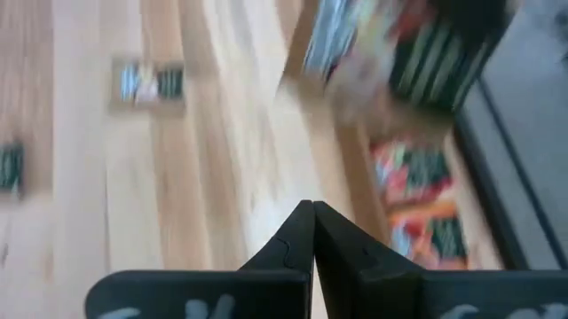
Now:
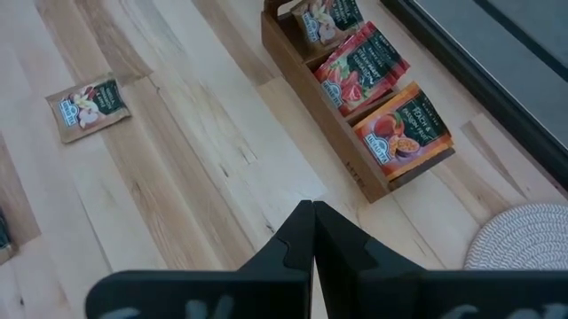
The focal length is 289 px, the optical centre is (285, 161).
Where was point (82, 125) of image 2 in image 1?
[136, 101]
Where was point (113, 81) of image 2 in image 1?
[181, 72]
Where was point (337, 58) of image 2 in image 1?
[394, 146]
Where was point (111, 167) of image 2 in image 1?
[147, 153]
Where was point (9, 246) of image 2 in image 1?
[16, 192]
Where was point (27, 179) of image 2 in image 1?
[62, 130]
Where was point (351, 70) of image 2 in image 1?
[403, 164]
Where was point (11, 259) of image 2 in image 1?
[11, 207]
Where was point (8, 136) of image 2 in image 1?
[60, 79]
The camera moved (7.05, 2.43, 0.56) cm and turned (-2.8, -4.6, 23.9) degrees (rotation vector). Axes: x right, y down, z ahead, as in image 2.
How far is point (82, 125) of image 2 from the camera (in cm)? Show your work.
Match in image 1: (136, 101)
Lens distortion: small
Corrected for the turn = (136, 101) rotated by (2.8, 4.6, -23.9) degrees = (149, 148)
Disparity in x = 149 - 82 = 67 px
Pixels from centre = 149 - 285 = -136 px
Depth = (focal length · move right - pixels from centre · move ahead) / disparity = (289 · 7.05 - (-136) · 0.56) / 67 = (2037.45 - (-76.16)) / 67 = 2113.61 / 67 = 31.5 cm
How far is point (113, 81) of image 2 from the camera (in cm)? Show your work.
Match in image 1: (181, 72)
Lens distortion: small
Corrected for the turn = (181, 72) rotated by (2.8, 4.6, -23.9) degrees = (176, 104)
Disparity in x = 176 - 113 = 63 px
Pixels from centre = 176 - 285 = -109 px
Depth = (focal length · move right - pixels from centre · move ahead) / disparity = (289 · 7.05 - (-109) · 0.56) / 63 = (2037.45 - (-61.04)) / 63 = 2098.49 / 63 = 33.3 cm
